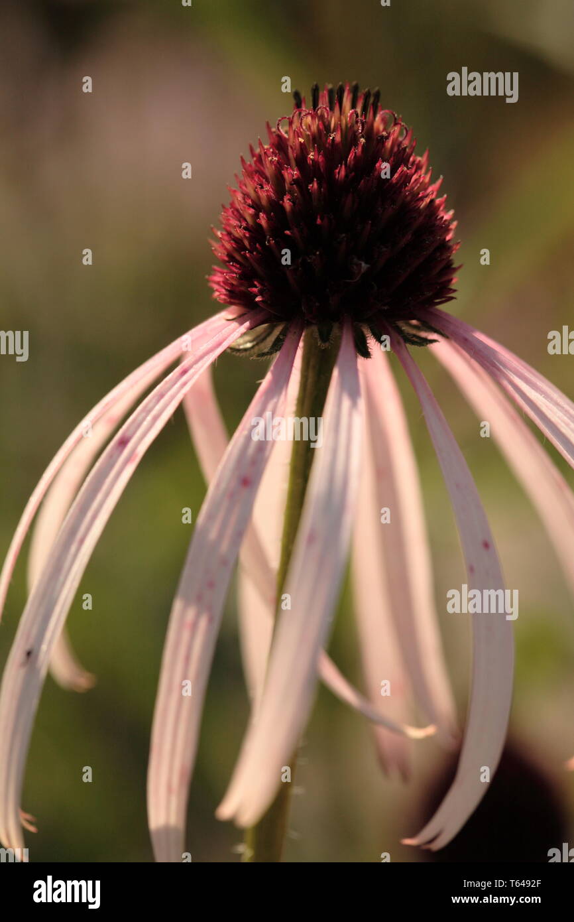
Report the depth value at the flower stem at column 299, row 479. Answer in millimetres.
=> 135 mm
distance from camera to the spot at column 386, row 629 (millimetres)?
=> 179 mm
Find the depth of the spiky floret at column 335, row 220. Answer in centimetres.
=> 14 cm
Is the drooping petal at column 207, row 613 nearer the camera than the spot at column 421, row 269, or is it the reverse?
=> The drooping petal at column 207, row 613
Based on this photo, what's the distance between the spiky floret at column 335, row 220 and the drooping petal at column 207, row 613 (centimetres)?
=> 5 cm
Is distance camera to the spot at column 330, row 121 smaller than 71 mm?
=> No
